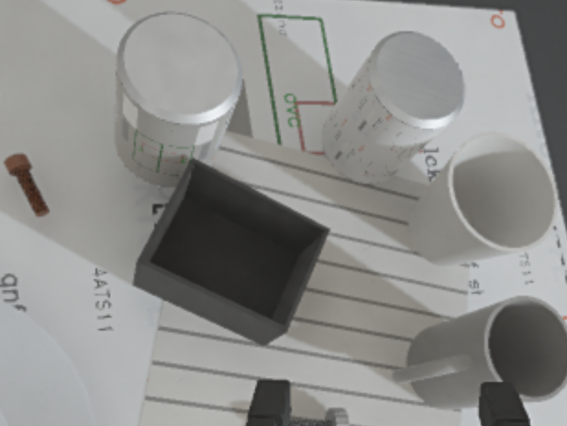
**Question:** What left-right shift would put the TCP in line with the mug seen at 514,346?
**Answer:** Around 4.4 inches right.

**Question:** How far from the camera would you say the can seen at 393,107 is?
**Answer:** I'd say 16.7 inches.

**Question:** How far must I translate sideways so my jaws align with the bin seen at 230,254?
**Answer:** My estimate is 4.0 inches left.

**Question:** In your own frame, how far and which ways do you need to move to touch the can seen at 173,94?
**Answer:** Roughly 4.6 inches left, 2.8 inches up and 8.4 inches forward.

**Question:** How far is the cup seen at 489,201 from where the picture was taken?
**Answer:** About 20.8 inches.

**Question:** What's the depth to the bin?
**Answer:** It's roughly 18.6 inches from the lens.

